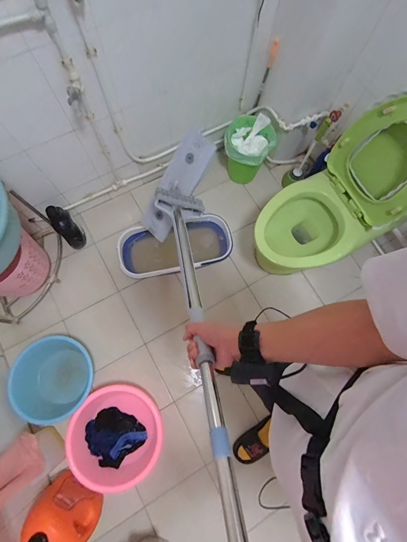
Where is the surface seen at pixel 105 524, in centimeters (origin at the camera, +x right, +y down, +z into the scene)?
(-41.4, 107.8, 118.3)

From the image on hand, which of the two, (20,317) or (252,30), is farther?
(20,317)

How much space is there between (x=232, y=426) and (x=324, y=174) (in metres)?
1.230

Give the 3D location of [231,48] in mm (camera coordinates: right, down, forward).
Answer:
(128, -1007, 1258)

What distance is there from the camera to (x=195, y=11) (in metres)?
1.169

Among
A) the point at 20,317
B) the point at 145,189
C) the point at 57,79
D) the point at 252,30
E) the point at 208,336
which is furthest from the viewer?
the point at 145,189

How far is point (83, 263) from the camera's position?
1468 mm

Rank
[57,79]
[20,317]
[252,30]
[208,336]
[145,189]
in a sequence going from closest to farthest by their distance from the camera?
[208,336] → [57,79] → [252,30] → [20,317] → [145,189]

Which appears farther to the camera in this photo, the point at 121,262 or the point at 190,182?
the point at 121,262

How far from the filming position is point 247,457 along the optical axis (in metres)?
1.227

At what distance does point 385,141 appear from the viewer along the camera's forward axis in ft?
3.151

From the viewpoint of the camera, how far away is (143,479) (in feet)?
3.998

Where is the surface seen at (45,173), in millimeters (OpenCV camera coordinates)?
(-689, -425, 1214)

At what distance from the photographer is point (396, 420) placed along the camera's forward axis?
0.256 metres

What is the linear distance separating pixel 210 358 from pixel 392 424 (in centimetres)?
30.8

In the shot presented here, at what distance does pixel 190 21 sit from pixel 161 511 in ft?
6.998

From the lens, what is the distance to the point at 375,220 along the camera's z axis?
3.539ft

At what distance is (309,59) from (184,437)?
194.2cm

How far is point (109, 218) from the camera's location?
1.576 meters

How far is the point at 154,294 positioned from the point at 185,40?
3.914 feet

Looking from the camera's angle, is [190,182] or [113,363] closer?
[190,182]

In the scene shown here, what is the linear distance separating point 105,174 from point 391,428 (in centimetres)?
146.8

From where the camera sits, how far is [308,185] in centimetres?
125.5
